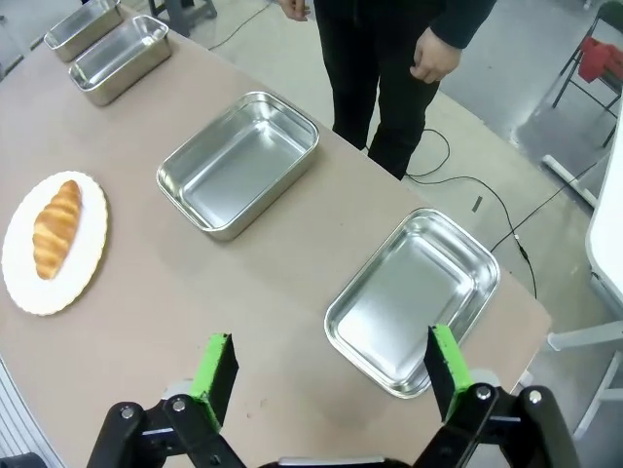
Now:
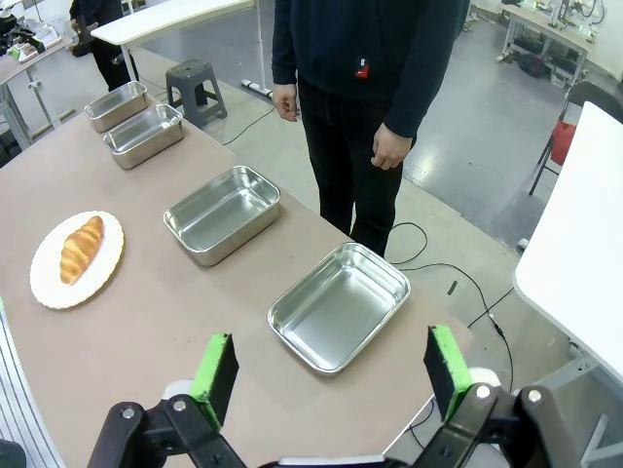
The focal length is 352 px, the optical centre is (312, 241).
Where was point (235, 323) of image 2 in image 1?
[272, 320]
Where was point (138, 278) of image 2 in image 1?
[134, 262]
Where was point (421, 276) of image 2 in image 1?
[445, 191]
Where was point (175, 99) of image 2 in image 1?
[157, 5]
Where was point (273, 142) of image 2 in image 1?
[271, 41]
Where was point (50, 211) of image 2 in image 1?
[15, 176]
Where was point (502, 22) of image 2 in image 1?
out of view
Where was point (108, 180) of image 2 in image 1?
[80, 124]
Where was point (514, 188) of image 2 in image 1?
[537, 98]
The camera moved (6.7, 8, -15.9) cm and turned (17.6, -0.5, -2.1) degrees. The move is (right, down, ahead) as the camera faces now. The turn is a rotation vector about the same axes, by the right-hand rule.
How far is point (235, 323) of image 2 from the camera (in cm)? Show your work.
In image 1: (272, 320)
Lens distortion: small
Without the rotation = (272, 320) rotated by (-17.6, 0.5, 2.1) degrees = (265, 444)
Parallax in y = 444 − 323 = 121 px
Pixels from centre = 444 − 241 = 203 px
Depth = (focal length × move down − pixels from centre × move ahead) ÷ parallax = (352 × 8 − 203 × (-15.9)) ÷ 121 = (2816 − (-3227.7)) ÷ 121 = 6043.7 ÷ 121 = 49.9 cm
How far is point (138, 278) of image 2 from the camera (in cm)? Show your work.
In image 1: (134, 262)
Lens distortion: too large to triangulate
Depth by eye ≈ 54.9 cm
